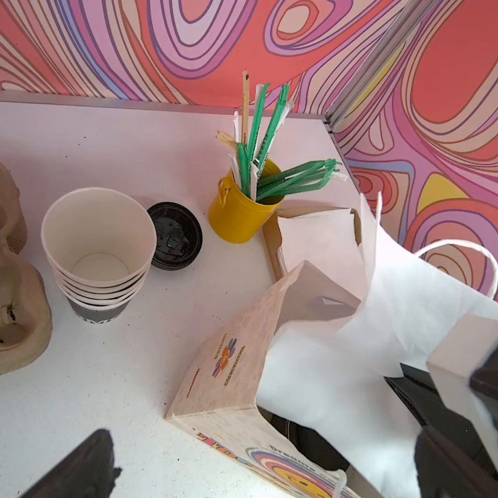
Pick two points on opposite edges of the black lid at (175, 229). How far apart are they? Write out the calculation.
Actual span: about 9.3 cm
Edge pixels: (173, 203), (178, 269)
Apparent span = sqrt((178 - 173)^2 + (269 - 203)^2) = 66 px
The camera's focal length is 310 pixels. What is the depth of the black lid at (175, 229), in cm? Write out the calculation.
Depth = focal length * actual span / apparent span = 310 * 9.3 / 66 = 43.7 cm
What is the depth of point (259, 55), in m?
0.625
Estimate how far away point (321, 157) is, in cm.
77.1
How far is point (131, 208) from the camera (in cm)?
29.9
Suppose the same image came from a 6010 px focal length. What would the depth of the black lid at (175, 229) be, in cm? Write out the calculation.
Depth = focal length * actual span / apparent span = 6010 * 9.3 / 66 = 846.9 cm
